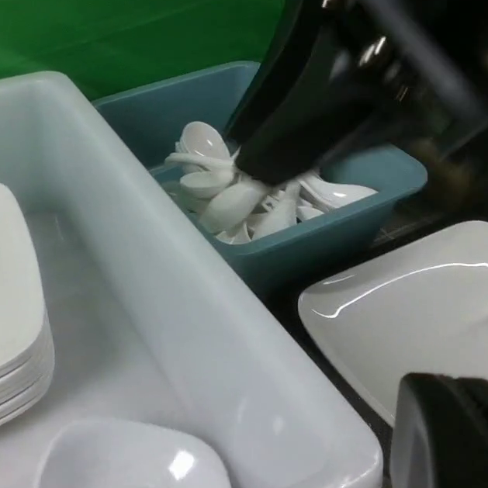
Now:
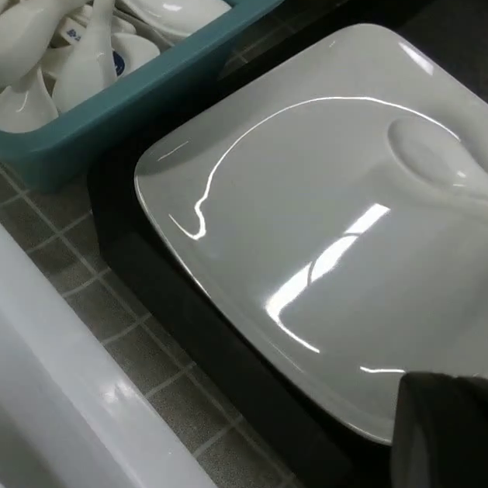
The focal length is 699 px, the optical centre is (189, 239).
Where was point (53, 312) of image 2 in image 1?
[256, 306]
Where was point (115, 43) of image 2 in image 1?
[298, 212]
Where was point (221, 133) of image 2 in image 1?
[369, 278]
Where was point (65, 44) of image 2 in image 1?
[264, 211]
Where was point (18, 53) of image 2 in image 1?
[233, 211]
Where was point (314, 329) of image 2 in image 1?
hidden
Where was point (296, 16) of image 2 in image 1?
[433, 214]
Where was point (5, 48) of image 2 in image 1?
[225, 207]
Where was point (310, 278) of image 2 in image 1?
hidden
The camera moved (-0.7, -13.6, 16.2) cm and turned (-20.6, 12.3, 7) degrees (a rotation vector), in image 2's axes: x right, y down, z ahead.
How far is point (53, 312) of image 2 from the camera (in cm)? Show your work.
Same point in image 1: (256, 306)
Lens distortion: small
Corrected for the turn = (256, 306) rotated by (20.6, -12.3, -7) degrees = (96, 50)
Parallax in y = 50 - 312 = -262 px
Pixels from centre = 50 - 239 = -189 px
Depth = (focal length * move down - pixels from centre * move ahead) / parallax = (699 * (-13.6) - (-189) * 16.2) / (-262) = (-9506.4 - (-3061.8)) / (-262) = -6444.6 / (-262) = 24.6 cm
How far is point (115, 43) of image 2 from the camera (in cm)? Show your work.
Same point in image 1: (298, 212)
Lens distortion: small
Corrected for the turn = (298, 212) rotated by (20.6, -12.3, -7) degrees = (128, -59)
Parallax in y = -59 - 43 = -102 px
Pixels from centre = -59 - 239 = -298 px
Depth = (focal length * move down - pixels from centre * move ahead) / parallax = (699 * (-13.6) - (-298) * 16.2) / (-102) = (-9506.4 - (-4827.6)) / (-102) = -4678.8 / (-102) = 45.9 cm
